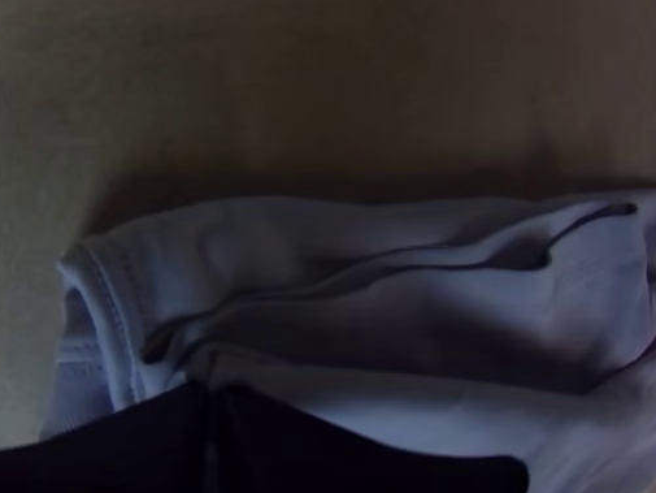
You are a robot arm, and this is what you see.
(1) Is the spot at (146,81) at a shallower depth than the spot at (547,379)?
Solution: yes
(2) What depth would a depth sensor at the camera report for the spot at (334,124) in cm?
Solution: The distance from the camera to the spot at (334,124) is 12.5 cm.
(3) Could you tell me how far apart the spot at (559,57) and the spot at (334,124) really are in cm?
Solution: Measured in 3D, the distance from the spot at (559,57) to the spot at (334,124) is 11.4 cm.
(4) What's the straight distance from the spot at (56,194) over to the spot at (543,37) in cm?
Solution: As the crow flies, the spot at (56,194) to the spot at (543,37) is 18.6 cm.
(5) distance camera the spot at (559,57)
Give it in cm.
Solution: The distance between the lens and the spot at (559,57) is 16.0 cm.
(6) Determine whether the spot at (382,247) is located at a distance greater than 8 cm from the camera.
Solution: yes
